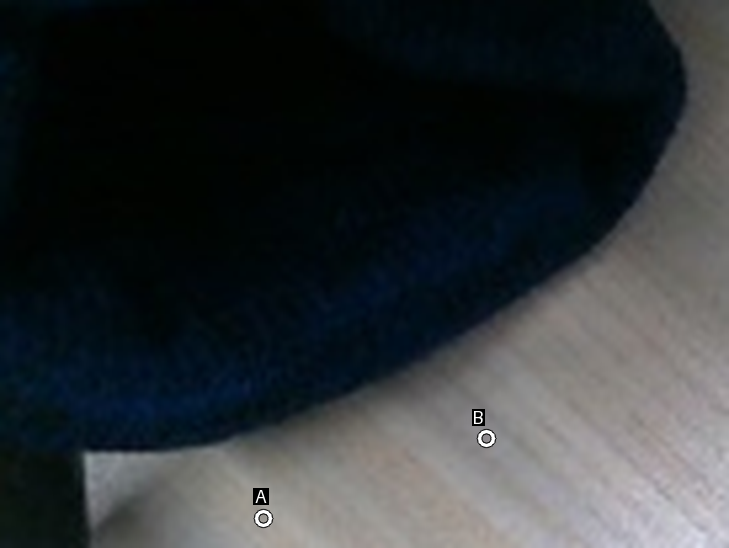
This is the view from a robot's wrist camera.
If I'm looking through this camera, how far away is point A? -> Roughly 104 millimeters
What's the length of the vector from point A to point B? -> Roughly 21 millimeters
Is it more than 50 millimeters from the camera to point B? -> Yes
